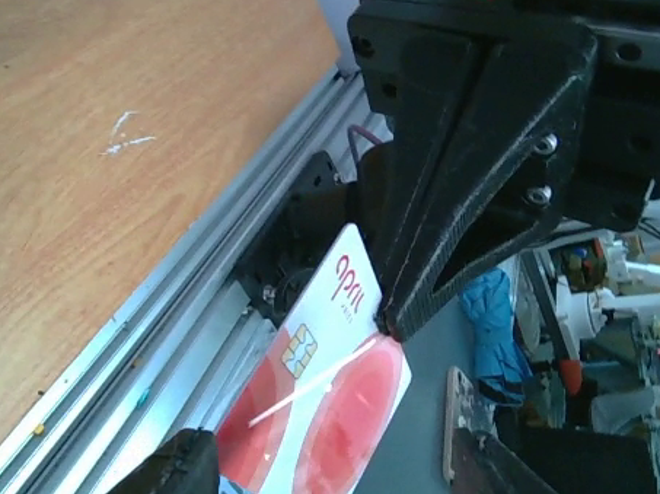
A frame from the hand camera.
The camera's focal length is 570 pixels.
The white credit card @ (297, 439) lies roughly 35 mm from the fingertips.
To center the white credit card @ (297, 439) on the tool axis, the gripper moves 8 mm to the left and 21 mm down.
